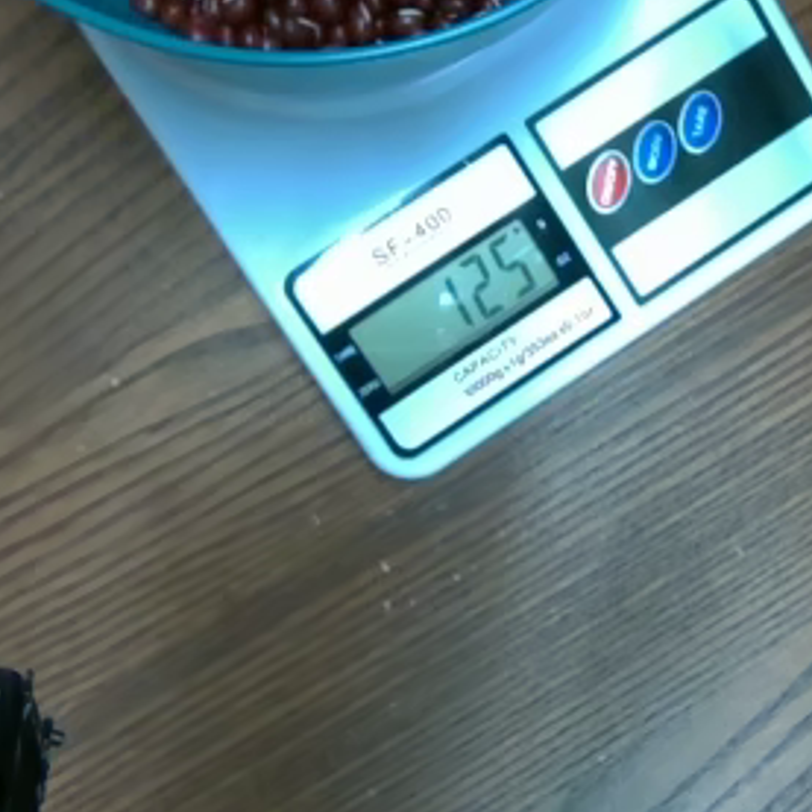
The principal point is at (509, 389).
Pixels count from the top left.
Question: What translation vector, in cm, points from the camera to the display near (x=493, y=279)? Axes: x right, y down, z forward.
Answer: (-0.4, -2.9, 24.8)

